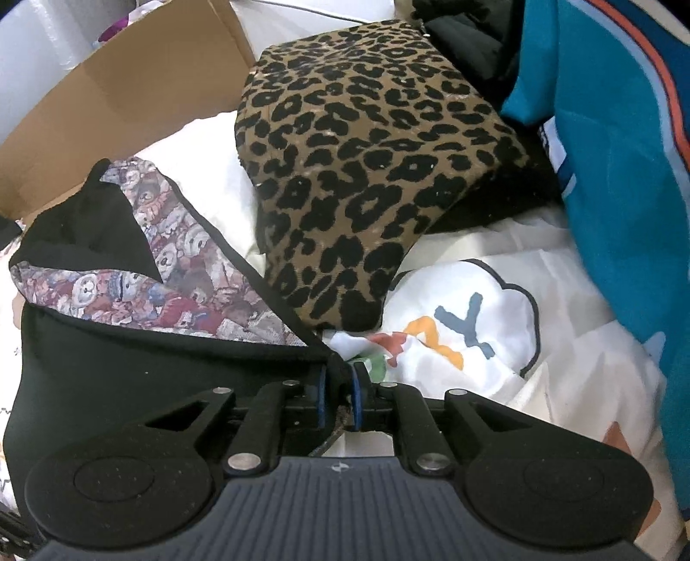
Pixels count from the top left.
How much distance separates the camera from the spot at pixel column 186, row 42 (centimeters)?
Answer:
Its depth is about 28.6cm.
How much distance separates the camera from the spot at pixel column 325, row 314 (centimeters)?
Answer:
Its depth is about 18.4cm.
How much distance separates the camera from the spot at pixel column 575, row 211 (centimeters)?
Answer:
Its depth is about 17.2cm.
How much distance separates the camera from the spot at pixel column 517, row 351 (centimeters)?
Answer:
Its depth is about 17.1cm.
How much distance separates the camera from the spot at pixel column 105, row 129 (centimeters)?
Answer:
Its depth is about 39.1cm.
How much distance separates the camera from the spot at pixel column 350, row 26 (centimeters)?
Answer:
Its depth is about 30.8cm.
